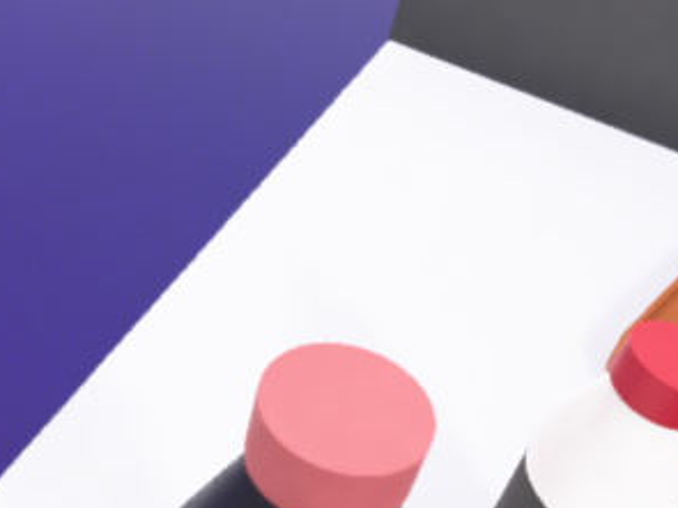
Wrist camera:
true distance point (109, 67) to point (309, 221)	1540 mm
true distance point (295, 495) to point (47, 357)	1131 mm
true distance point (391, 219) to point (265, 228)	78 mm
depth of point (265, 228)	459 mm
